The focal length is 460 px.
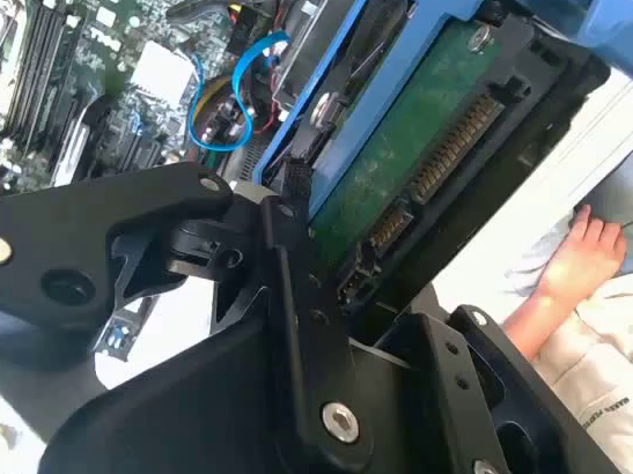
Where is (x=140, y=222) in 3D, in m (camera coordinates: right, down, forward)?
(-0.033, -0.003, 0.085)

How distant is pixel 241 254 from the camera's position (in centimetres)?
11.1

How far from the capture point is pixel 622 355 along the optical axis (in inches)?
24.38

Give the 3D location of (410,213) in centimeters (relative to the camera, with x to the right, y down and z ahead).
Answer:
(2.1, -0.5, 10.4)

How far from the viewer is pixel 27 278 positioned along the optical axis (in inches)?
2.47

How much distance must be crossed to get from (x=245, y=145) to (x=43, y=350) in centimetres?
30.7

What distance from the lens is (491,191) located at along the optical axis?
0.312 ft

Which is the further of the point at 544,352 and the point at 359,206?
the point at 544,352

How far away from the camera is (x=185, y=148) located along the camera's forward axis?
0.37 meters

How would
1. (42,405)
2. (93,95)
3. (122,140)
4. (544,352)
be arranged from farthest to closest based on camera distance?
(544,352) > (122,140) > (93,95) > (42,405)

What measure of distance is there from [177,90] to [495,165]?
0.37 metres

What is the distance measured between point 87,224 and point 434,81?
82 mm

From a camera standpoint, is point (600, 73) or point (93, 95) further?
point (93, 95)

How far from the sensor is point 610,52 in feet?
0.24

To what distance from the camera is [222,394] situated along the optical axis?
0.07 meters

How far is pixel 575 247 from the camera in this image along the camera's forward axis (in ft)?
2.23

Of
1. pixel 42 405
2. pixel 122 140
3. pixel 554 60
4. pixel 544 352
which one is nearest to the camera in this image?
pixel 42 405

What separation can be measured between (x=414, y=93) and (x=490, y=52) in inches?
0.95

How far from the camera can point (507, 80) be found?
0.09 m

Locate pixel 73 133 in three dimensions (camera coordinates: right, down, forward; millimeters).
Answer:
(-196, -84, 361)

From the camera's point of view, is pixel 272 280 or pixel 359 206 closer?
pixel 272 280

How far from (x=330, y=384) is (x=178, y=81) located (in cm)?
39.0

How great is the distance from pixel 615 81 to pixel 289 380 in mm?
506
